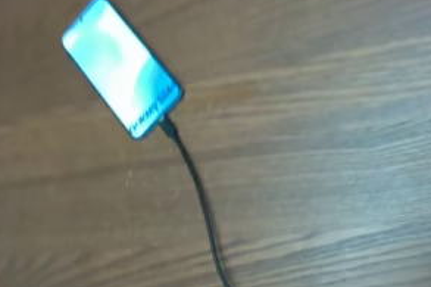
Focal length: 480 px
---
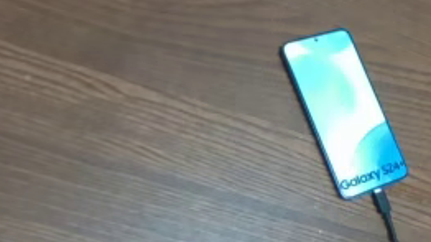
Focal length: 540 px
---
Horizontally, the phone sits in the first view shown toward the left.
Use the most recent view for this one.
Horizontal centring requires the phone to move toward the left.
